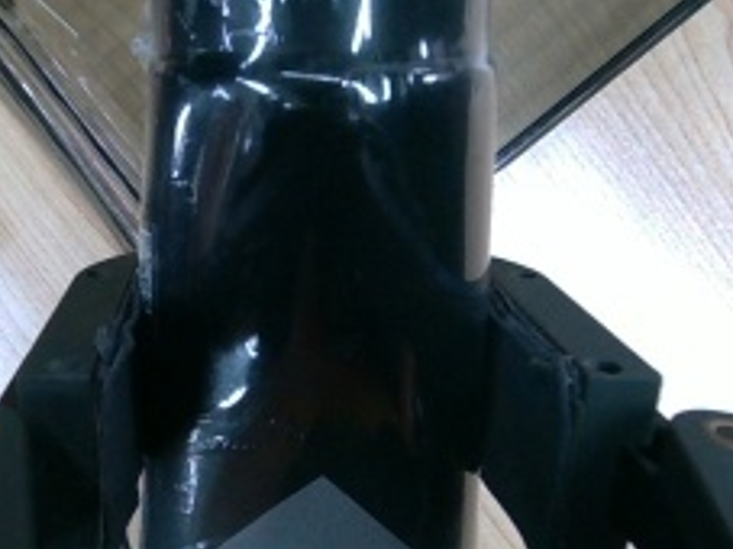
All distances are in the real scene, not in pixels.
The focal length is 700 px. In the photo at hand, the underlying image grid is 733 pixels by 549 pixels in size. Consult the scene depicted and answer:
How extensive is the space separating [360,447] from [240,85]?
3.8 centimetres

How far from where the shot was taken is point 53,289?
0.693 ft

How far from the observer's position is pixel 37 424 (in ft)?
0.209

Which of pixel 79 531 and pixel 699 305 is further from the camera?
pixel 699 305

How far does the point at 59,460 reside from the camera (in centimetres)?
6.5

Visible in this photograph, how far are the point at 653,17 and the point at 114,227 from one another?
170 mm

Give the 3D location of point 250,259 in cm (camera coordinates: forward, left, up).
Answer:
(6.8, 1.1, 0.1)

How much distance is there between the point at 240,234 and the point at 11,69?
7.38 inches

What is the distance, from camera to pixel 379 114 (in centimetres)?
6.6

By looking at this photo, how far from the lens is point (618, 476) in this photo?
7.6 centimetres

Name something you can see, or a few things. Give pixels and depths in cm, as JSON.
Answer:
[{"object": "glossy black bottle", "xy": [311, 205], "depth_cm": 6.6}]

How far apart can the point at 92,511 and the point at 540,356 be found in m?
0.049

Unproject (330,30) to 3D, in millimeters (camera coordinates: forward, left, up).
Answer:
(64, 3, 22)

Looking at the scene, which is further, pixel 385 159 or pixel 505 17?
pixel 505 17

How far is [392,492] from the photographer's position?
7.4cm

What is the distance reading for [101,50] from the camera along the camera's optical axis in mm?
212

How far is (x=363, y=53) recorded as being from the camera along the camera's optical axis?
2.54 inches

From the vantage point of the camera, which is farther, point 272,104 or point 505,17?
point 505,17
